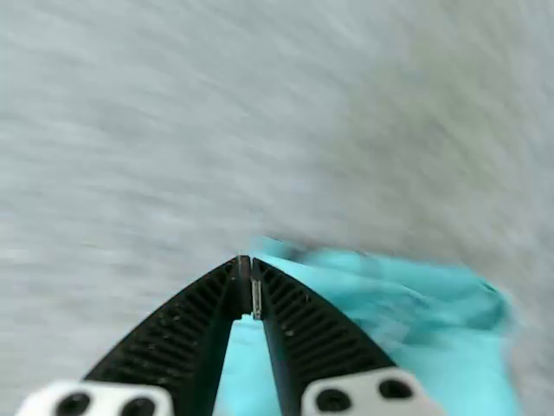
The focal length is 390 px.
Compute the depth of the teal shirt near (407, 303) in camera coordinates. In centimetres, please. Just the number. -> 23.8
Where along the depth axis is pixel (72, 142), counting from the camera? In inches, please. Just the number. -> 8.5
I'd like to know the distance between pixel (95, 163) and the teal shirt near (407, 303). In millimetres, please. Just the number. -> 198
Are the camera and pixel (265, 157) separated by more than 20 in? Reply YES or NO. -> NO
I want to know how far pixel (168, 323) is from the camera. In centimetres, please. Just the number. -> 9.6
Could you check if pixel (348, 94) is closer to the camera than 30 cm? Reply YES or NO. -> YES
